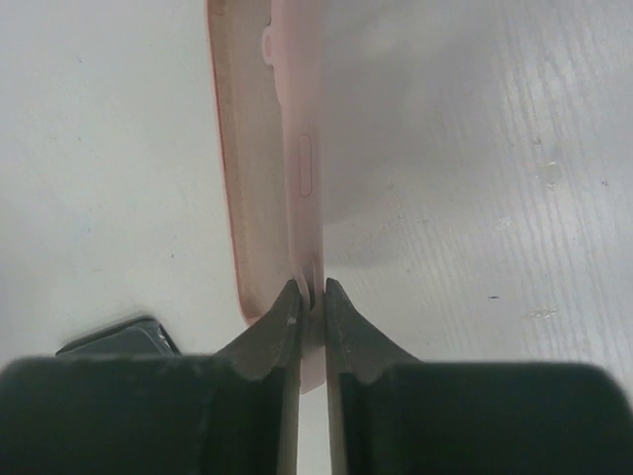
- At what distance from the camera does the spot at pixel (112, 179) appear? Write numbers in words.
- Two hundred sixty-nine millimetres
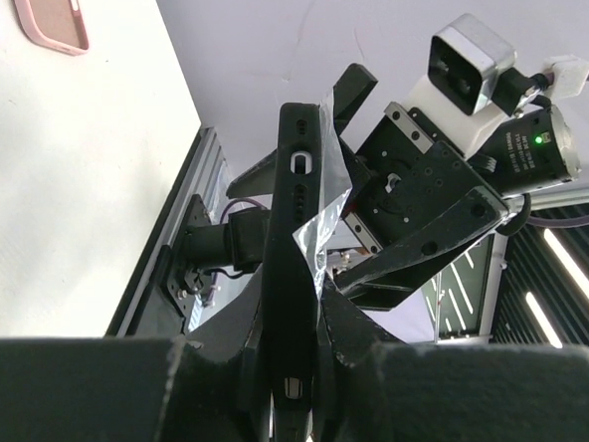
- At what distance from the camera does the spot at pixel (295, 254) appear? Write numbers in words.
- Ninety-six millimetres
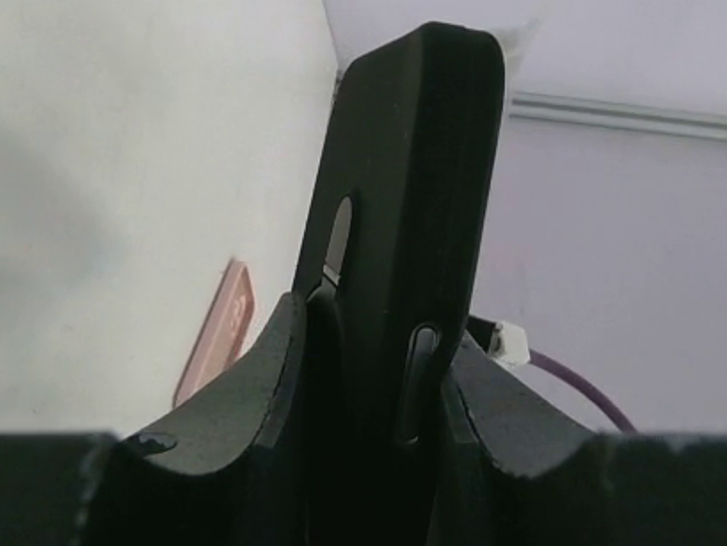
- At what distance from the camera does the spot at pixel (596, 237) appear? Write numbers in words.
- Eight hundred ninety-one millimetres
